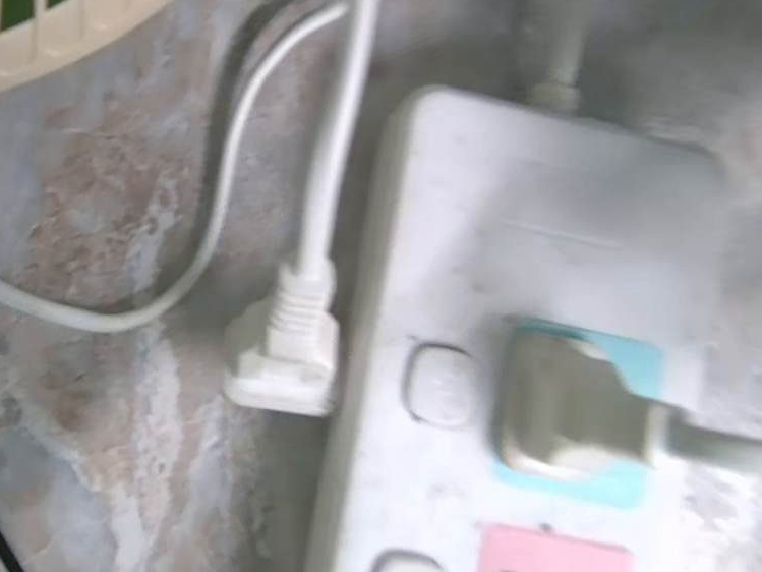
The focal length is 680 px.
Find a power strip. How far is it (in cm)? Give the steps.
Pixel: (548, 222)
Opposite edges: (322, 471), (672, 533)
Span in pixels = sqrt((672 - 322)^2 + (533 - 471)^2) = 355 px
Real span: about 7.6 cm
Distance = focal length * real span / span in pixels = 680 * 7.6 / 355 = 14.6 cm
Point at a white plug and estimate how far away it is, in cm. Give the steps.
Pixel: (284, 341)
Opposite edges: (226, 335), (338, 340)
Span in pixels = sqrt((338 - 226)^2 + (340 - 335)^2) = 112 px
Real span: about 2.6 cm
Distance = focal length * real span / span in pixels = 680 * 2.6 / 112 = 15.8 cm
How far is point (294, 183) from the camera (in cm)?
17.1
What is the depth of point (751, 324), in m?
0.182
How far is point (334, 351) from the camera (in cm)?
15.1
